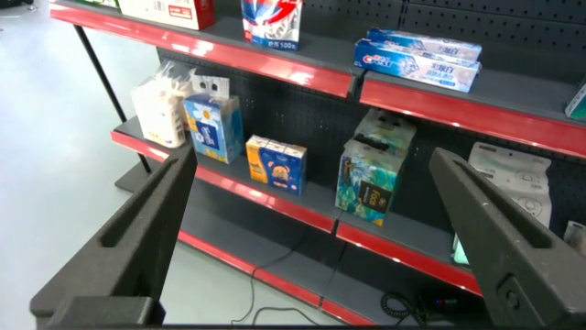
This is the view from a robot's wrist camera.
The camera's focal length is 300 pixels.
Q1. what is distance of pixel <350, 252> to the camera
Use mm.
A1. 1081mm

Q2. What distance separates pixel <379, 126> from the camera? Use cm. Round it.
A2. 74cm

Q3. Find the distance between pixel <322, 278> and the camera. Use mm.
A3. 1011mm

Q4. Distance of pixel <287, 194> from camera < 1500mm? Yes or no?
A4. yes

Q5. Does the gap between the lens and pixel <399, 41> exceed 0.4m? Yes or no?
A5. yes

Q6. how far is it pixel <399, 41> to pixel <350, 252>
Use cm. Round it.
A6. 75cm

